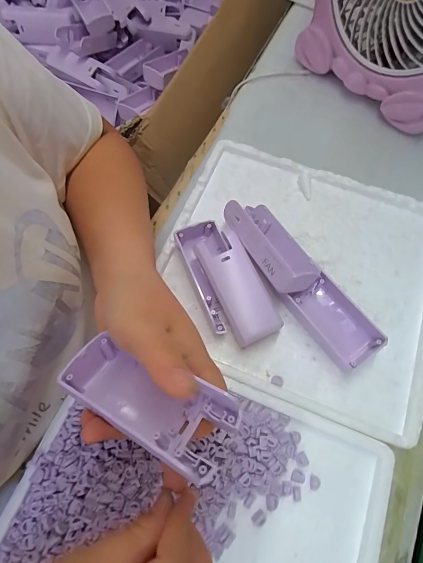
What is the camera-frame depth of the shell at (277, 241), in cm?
31.1
